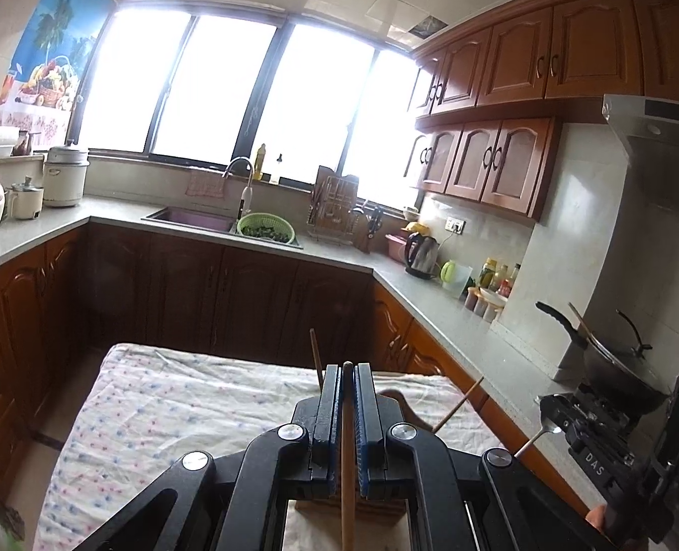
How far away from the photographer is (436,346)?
944 millimetres

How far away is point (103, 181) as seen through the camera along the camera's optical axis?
1.501m

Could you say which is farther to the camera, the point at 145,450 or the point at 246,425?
the point at 246,425

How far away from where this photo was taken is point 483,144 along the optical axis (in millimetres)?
1251

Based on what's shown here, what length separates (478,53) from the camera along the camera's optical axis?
113.0 cm

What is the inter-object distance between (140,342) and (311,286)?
94.2cm

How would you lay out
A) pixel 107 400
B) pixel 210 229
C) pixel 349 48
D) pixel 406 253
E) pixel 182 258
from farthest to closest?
pixel 349 48, pixel 406 253, pixel 210 229, pixel 182 258, pixel 107 400

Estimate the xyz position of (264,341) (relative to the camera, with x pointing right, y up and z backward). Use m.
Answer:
(-0.377, -0.328, -1.497)

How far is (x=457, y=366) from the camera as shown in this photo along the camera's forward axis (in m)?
0.827

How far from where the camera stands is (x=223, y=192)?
171.3 cm

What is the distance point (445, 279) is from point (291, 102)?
59.02 inches

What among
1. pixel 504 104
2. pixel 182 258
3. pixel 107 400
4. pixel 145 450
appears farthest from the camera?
pixel 182 258

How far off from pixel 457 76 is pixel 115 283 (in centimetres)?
199.1

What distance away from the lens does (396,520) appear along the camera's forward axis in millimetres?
309

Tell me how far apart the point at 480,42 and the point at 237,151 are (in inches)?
62.31

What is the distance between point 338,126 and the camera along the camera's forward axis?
1.963m

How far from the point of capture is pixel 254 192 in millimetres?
1748

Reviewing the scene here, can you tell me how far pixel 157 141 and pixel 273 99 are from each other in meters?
0.833

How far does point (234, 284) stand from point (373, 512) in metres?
1.213

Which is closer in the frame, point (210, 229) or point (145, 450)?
point (145, 450)

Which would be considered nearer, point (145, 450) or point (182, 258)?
point (145, 450)

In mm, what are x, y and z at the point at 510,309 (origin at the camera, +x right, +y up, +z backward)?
(639, -120, -1031)

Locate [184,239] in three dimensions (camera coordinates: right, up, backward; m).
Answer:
(-0.677, 0.166, -1.239)
